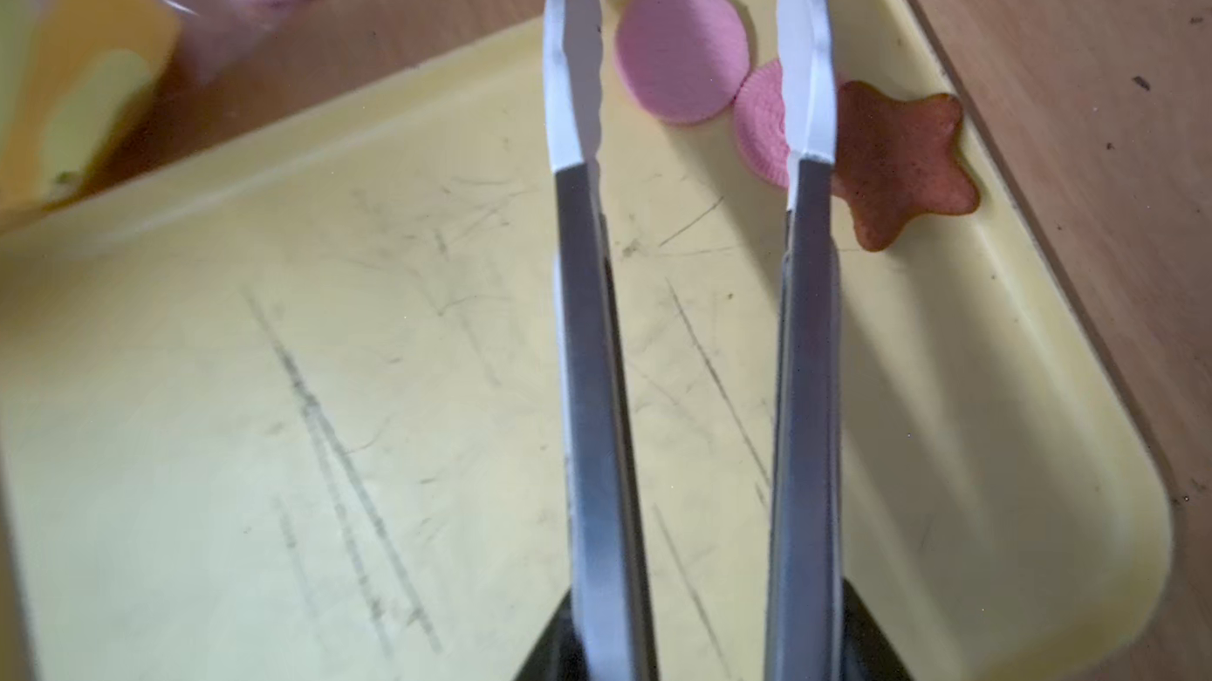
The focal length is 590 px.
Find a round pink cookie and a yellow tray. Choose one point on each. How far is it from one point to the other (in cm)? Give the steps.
Round pink cookie: at (680, 40), depth ≈ 19.5 cm
Yellow tray: at (232, 378), depth ≈ 17.2 cm
Gap in the image plane ≈ 16.6 cm
Depth gap = 19.5 − 17.2 = 2.3 cm
Distance = √(gap in the image plane² + depth gap²) = √(16.6² + 2.3²) = 16.8 cm
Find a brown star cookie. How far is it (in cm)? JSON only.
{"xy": [901, 179], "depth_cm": 17.4}
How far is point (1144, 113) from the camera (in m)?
0.195
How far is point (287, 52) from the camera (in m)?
0.196
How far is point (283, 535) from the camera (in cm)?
16.4
